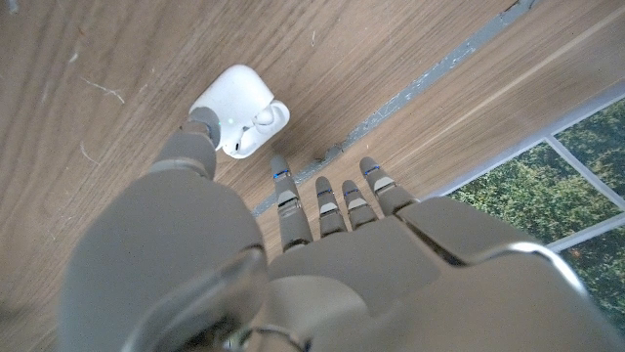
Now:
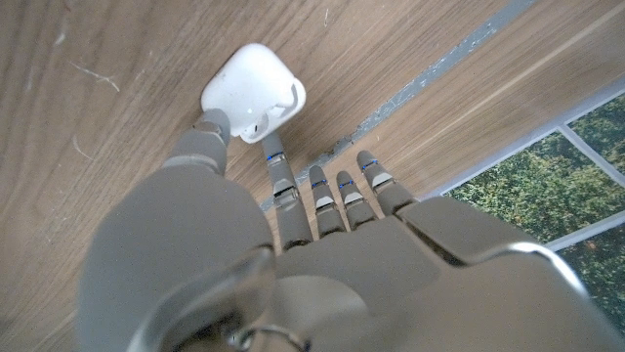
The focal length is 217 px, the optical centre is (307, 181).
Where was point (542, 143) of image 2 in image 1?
[530, 153]
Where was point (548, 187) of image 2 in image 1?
[535, 195]
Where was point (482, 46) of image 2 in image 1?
[464, 63]
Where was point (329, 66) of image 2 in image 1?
[318, 81]
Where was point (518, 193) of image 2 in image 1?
[506, 200]
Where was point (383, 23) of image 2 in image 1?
[367, 43]
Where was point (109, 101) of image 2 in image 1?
[115, 111]
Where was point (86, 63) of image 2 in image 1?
[95, 78]
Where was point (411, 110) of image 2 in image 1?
[398, 120]
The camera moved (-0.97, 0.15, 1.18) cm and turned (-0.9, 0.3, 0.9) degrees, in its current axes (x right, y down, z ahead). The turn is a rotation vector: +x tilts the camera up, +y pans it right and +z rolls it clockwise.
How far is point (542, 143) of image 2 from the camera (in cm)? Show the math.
Same point in image 1: (530, 153)
Lens distortion: small
Without the rotation = (530, 153) rotated by (0.9, -0.3, -0.9) degrees = (528, 146)
Disparity in x = 528 - 542 = -14 px
Pixels from centre = 528 - 307 = 221 px
Depth = (focal length × move right - pixels from centre × move ahead) / disparity = (217 × (-0.97) - 221 × 1.18) / (-14) = (-210.49 - 260.78) / (-14) = -471.27 / (-14) = 33.7 cm
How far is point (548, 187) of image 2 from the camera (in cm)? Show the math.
Same point in image 1: (535, 195)
Lens distortion: small
Without the rotation = (535, 195) rotated by (0.9, -0.3, -0.9) degrees = (533, 188)
Disparity in x = 533 - 548 = -15 px
Pixels from centre = 533 - 307 = 226 px
Depth = (focal length × move right - pixels from centre × move ahead) / disparity = (217 × (-0.97) - 226 × 1.18) / (-15) = (-210.49 - 266.68) / (-15) = -477.17 / (-15) = 31.8 cm
